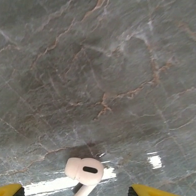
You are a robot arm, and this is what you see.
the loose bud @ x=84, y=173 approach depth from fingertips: 0.014 metres.
